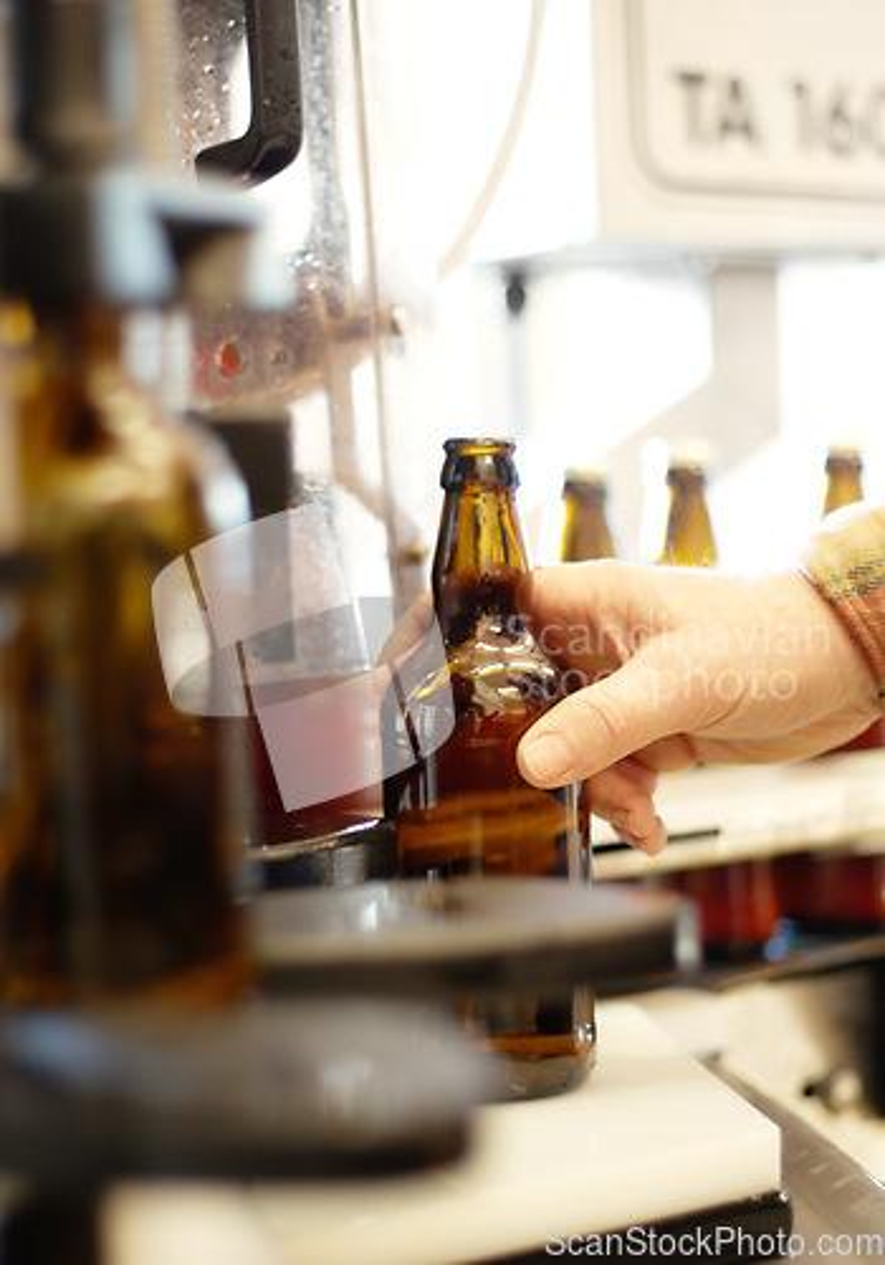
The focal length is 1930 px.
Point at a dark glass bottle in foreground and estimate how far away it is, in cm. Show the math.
Location: (481, 755)
Opposite edges: (451, 441), (527, 1094)
Apparent span = sqrt((527 - 451)**2 + (1094 - 441)**2) = 657 px
Actual span ~ 23.0 cm
Distance from the camera = focal length * actual span / apparent span = 1930 * 23.0 / 657 = 67.6 cm
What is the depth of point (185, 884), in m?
0.400
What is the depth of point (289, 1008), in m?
0.389
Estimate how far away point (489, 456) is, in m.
0.676
